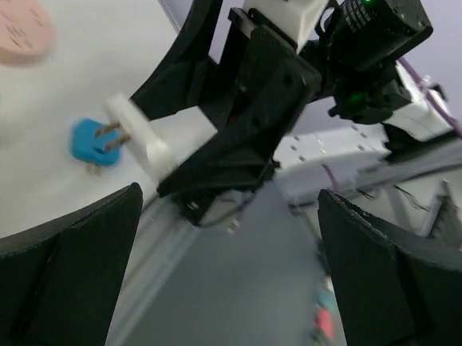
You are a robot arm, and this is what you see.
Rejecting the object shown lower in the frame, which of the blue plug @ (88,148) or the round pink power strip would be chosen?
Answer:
The round pink power strip.
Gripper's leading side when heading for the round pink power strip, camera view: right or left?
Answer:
Left.
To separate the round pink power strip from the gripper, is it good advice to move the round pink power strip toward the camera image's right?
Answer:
No.
